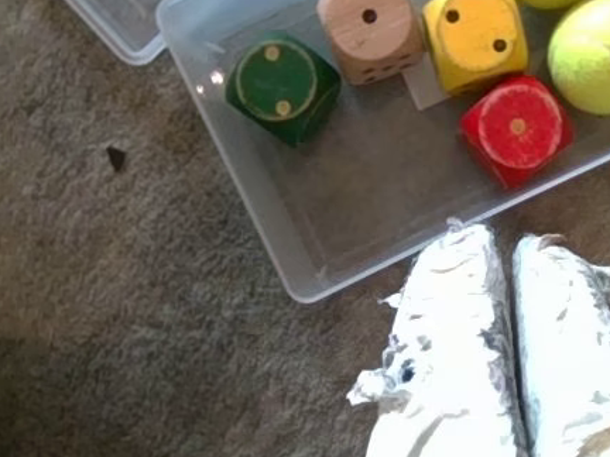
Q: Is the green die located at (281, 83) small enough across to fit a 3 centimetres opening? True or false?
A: false
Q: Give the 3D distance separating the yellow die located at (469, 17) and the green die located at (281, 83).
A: 11.1 centimetres or so.
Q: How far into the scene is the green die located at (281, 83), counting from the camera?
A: The green die located at (281, 83) sits about 50.6 centimetres away.
